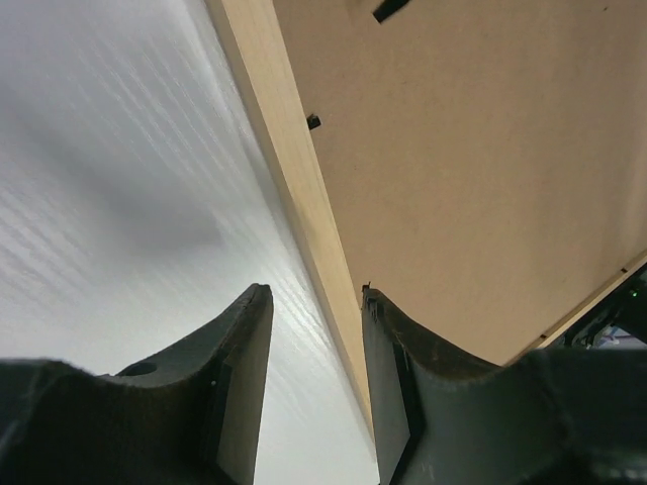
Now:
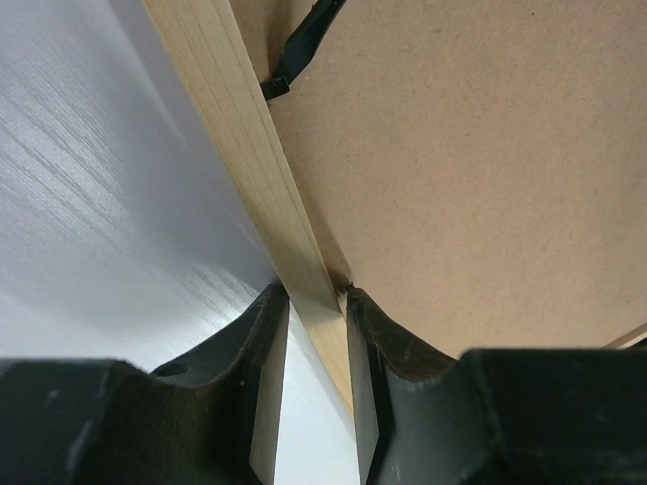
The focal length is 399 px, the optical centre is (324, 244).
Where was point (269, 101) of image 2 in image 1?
[310, 130]
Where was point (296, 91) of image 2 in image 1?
[324, 123]
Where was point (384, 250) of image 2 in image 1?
[382, 237]
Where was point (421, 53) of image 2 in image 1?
[397, 96]
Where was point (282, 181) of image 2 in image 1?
[318, 184]
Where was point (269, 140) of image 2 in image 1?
[311, 157]
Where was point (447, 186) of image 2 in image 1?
[421, 185]
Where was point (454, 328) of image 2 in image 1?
[436, 304]
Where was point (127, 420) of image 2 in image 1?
on the gripper
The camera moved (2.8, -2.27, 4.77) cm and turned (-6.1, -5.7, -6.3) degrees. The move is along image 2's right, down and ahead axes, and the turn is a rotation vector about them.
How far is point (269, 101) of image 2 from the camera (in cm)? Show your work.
Match in image 1: (310, 130)
Lens distortion: small
Corrected for the turn = (310, 130) rotated by (6.1, 5.7, 6.3) degrees = (365, 83)
Disparity in x = 365 − 269 = 96 px
Pixels from centre = 365 − 324 = 41 px
Depth = (focal length × move right − pixels from centre × move ahead) ÷ disparity = (399 × 2.8 − 41 × 4.77) ÷ 96 = (1117.2 − 195.57) ÷ 96 = 921.63 ÷ 96 = 9.6 cm
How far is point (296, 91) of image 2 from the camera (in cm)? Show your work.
Match in image 1: (324, 123)
Lens distortion: small
Corrected for the turn = (324, 123) rotated by (6.1, 5.7, 6.3) degrees = (381, 77)
Disparity in x = 381 − 296 = 85 px
Pixels from centre = 381 − 324 = 57 px
Depth = (focal length × move right − pixels from centre × move ahead) ÷ disparity = (399 × 2.8 − 57 × 4.77) ÷ 85 = (1117.2 − 271.89) ÷ 85 = 845.31 ÷ 85 = 9.9 cm
